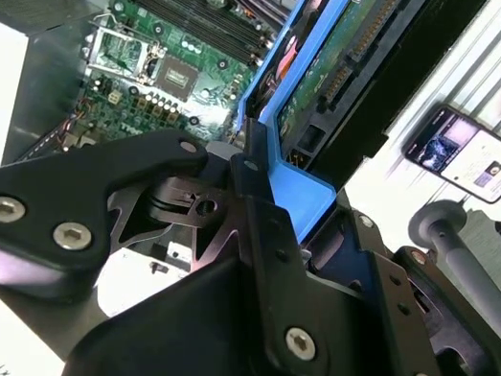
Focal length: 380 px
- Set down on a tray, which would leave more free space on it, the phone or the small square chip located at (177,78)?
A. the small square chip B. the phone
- A
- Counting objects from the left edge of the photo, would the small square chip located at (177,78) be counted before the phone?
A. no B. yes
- B
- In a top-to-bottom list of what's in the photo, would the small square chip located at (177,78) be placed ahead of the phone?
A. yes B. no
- A
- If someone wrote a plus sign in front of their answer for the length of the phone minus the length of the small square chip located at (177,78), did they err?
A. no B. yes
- A
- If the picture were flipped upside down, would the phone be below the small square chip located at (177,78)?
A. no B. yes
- A
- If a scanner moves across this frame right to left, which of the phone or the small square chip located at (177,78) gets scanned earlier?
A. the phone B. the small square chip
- A
